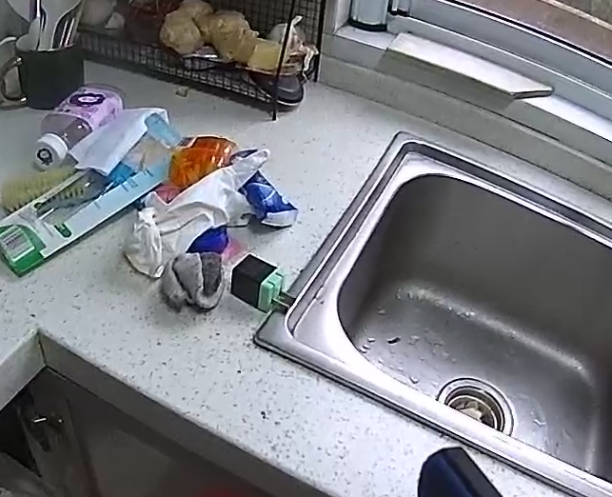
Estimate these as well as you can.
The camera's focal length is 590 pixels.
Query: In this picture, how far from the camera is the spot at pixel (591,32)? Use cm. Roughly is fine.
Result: 73 cm.
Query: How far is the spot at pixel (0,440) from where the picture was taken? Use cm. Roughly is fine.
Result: 69 cm.
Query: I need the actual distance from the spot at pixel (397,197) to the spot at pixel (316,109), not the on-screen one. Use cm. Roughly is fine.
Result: 18 cm.
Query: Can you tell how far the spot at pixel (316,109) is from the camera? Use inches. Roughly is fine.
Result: 30 in.
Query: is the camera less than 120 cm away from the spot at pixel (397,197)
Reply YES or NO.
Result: YES.
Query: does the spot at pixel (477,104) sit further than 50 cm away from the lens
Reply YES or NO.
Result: YES.
